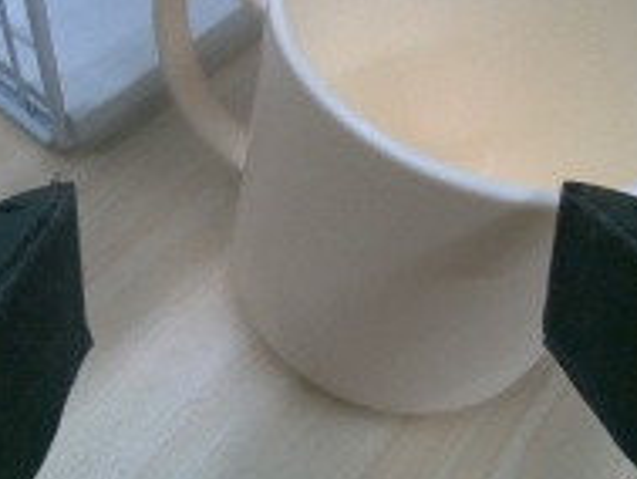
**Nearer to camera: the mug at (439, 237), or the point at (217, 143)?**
mug at (439, 237)

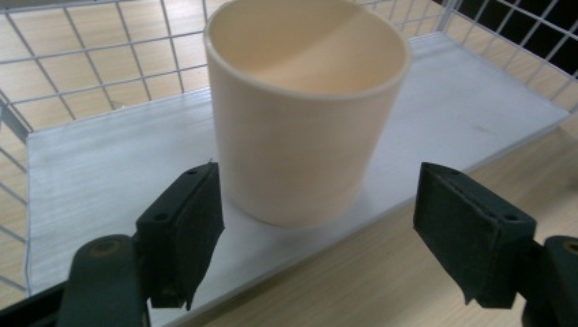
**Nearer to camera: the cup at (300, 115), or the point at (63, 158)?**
cup at (300, 115)

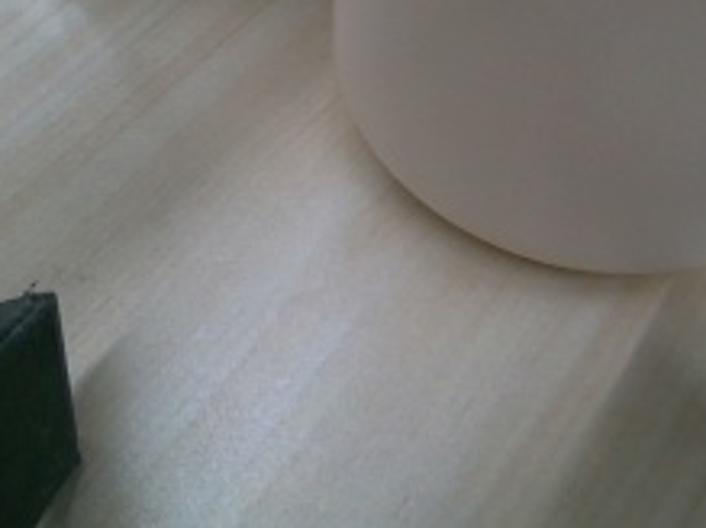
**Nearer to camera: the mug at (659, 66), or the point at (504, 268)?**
mug at (659, 66)

